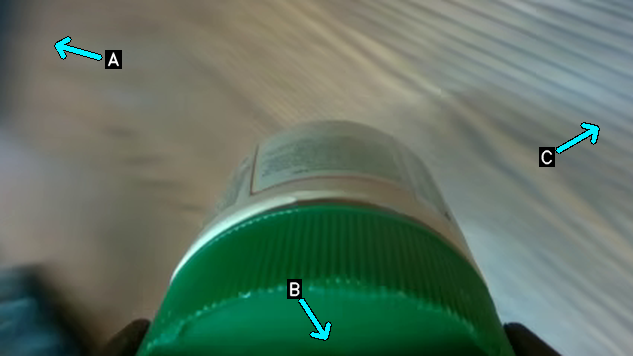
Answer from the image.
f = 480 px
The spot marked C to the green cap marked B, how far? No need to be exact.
About 187mm
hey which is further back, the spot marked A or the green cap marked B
The spot marked A
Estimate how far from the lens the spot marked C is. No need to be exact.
About 203mm
